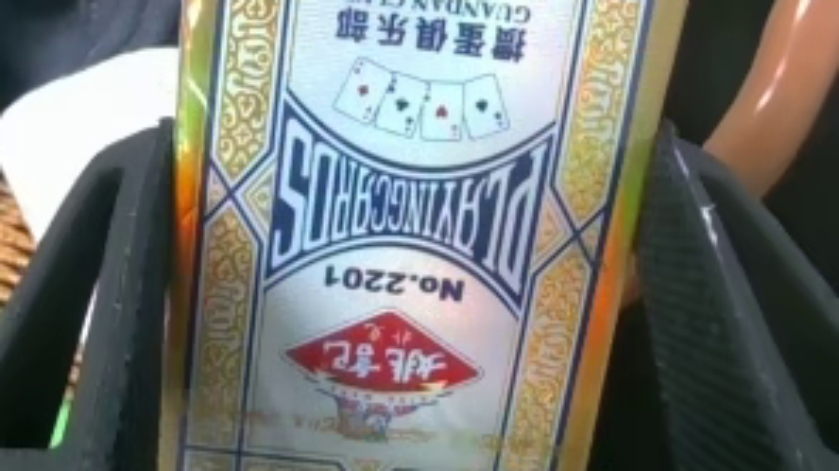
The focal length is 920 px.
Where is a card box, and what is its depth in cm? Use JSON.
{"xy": [409, 183], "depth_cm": 12.3}
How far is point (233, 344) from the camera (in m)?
0.130
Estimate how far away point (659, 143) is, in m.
0.124
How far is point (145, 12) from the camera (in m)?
0.244
